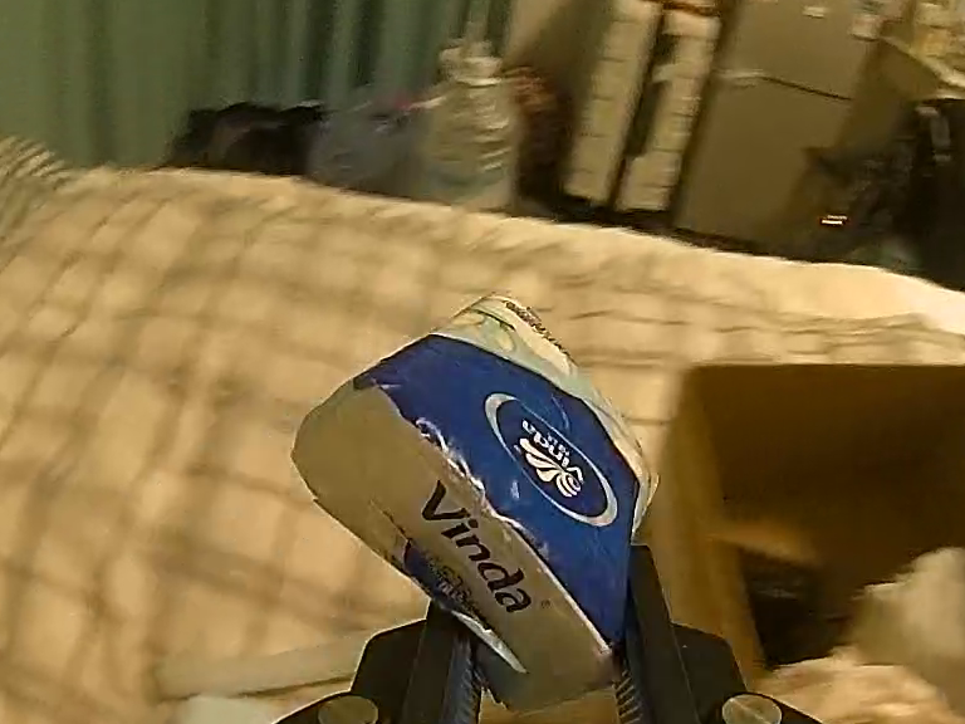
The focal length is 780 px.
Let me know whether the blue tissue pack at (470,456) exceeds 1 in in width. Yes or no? yes
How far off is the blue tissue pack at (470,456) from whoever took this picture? 94 mm
